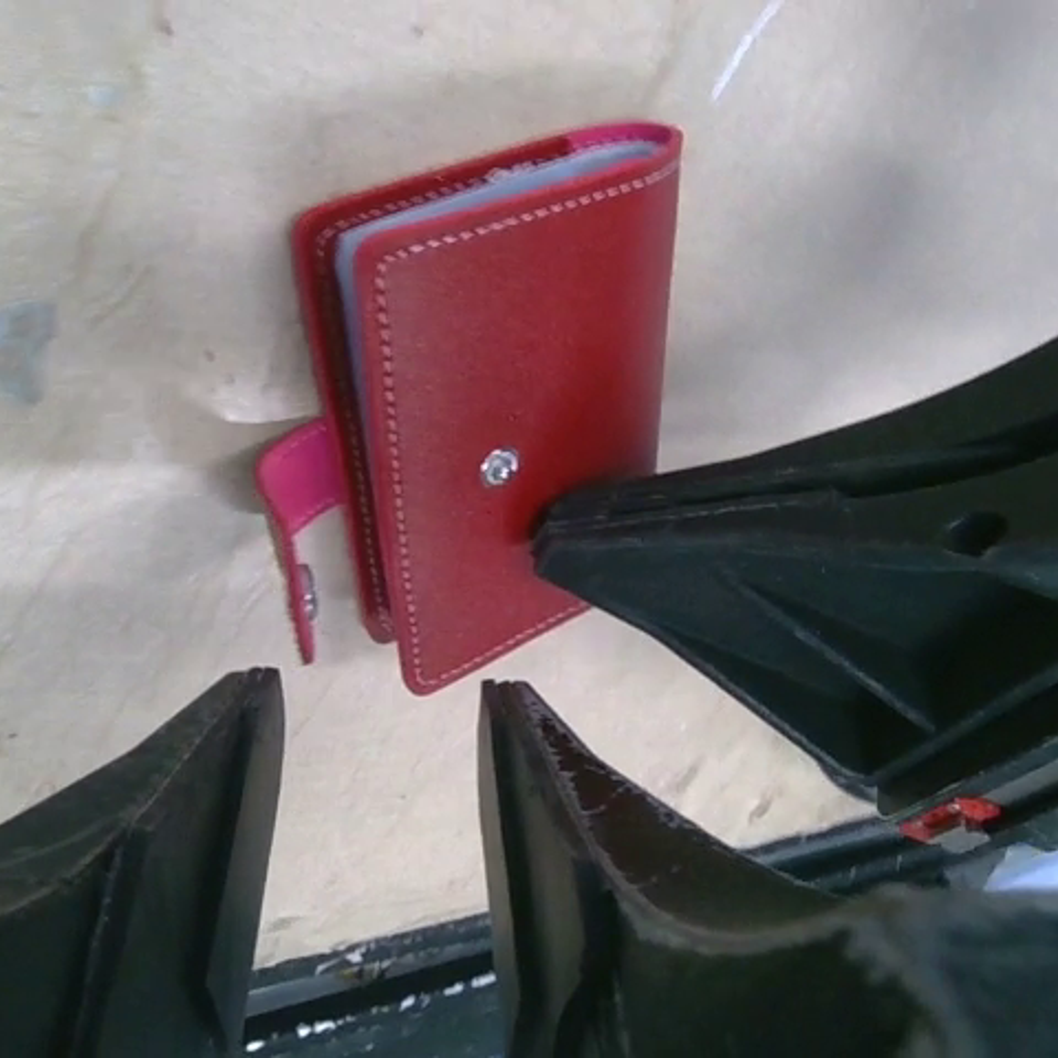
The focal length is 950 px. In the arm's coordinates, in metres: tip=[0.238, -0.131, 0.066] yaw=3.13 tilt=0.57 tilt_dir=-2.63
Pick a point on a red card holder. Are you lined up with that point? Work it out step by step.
Red card holder: pixel (481, 307)
Spot straight below the gripper: (242, 516)
Offset right in the picture ≈ 0.037 m
Offset up in the picture ≈ 0.046 m
Picture right, in the arm's axes = (cos(yaw), sin(yaw)) = (cos(3.13), sin(3.13)) = (-1.000, 0.012)
Picture up, in the arm's axes = (-sin(yaw), cos(yaw)) = (-0.012, -1.000)
Move = offset right × picture right + offset up × picture up = 0.037 × (-1.000, 0.012) + 0.046 × (-0.012, -1.000) = (-0.038, -0.046) m
New position = tip + move = (0.238, -0.131) + (-0.038, -0.046) = (0.200, -0.177) m
Length of the move = √((-0.038)² + (-0.046)²) = 0.060 m
Lined up (within 0.02 m)? 0.060 ≥ 0.02, so no
